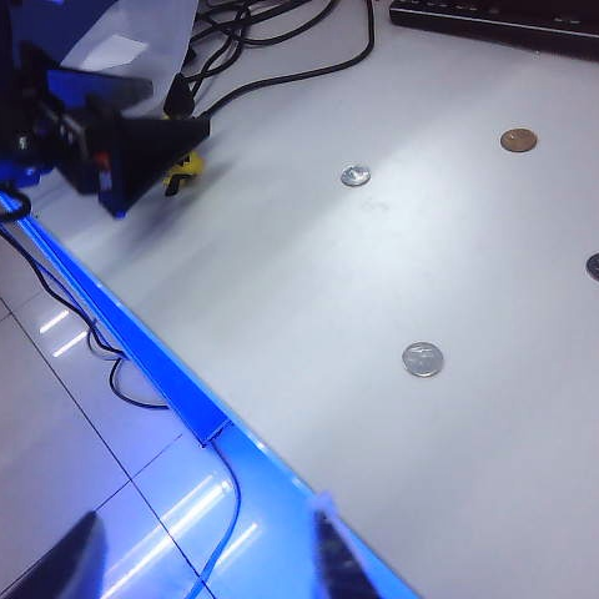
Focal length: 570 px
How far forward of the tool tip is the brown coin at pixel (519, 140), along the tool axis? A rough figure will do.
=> In the pointing direction, the distance still to close between the jaws and the brown coin at pixel (519, 140) is 29 centimetres.
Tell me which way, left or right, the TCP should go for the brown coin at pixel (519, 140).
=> Relative to my fingers, the brown coin at pixel (519, 140) is on my right.
